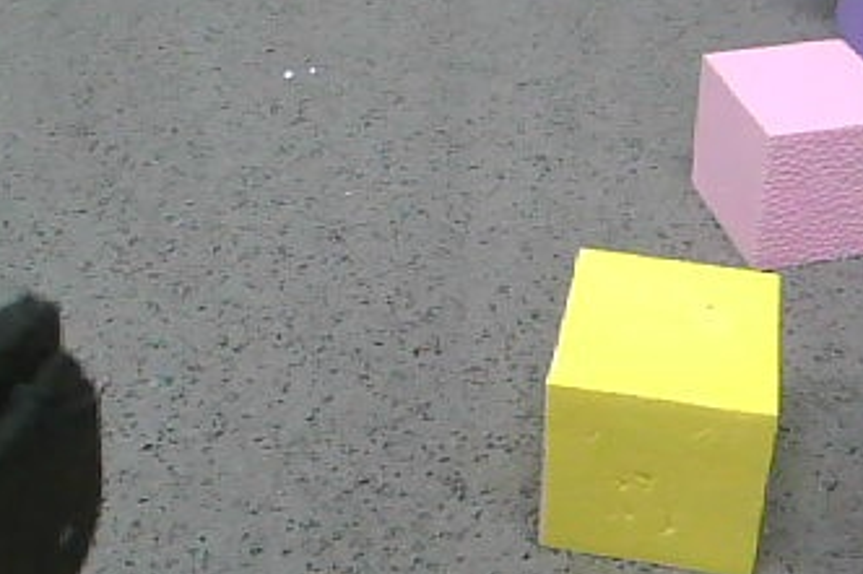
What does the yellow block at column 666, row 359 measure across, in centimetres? 5.8 cm
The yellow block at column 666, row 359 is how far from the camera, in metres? 0.338 m
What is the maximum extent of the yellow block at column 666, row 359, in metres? 0.082 m
